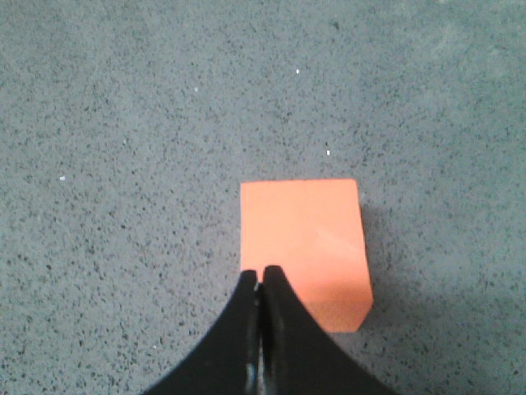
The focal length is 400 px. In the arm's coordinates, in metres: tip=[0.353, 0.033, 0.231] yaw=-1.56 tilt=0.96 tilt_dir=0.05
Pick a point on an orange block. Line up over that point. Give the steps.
Orange block: at (300, 224)
Going straight down, the gripper lands at: (283, 377)
Error right in the image ≈ 0.012 m
Error up in the image ≈ 0.057 m
Image right, in the arm's axes = (cos(yaw), sin(yaw)) = (cos(-1.56), sin(-1.56)) = (0.011, -1.000)
Image up, in the arm's axes = (-sin(yaw), cos(yaw)) = (1.000, 0.011)
Move = error right * image right + error up * image up = 0.012 * (0.011, -1.000) + 0.057 * (1.000, 0.011) = (0.057, -0.011) m
New position = tip + move = (0.353, 0.033) + (0.057, -0.011) = (0.410, 0.022) m
Distance to move = sqrt(0.057^2 + (-0.011)^2) = 0.058 m
Lined up to begin with (within 0.02 m)? 0.058 >= 0.02, so no
